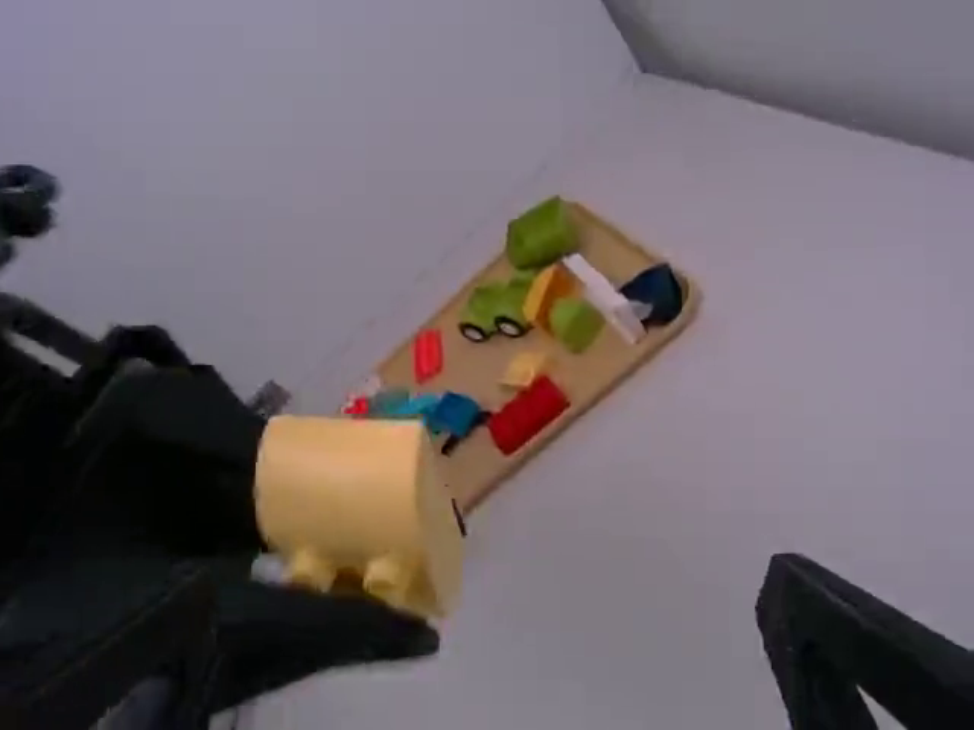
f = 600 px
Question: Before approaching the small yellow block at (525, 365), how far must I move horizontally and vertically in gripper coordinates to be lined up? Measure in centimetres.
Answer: right: 2.8 cm; down: 14.2 cm

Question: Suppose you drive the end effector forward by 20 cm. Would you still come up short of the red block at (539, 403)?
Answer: yes

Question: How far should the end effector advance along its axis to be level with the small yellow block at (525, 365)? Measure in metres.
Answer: approximately 0.384 m

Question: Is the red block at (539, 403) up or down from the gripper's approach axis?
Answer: down

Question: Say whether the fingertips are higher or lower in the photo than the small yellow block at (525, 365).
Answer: lower

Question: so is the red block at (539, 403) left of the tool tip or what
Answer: no

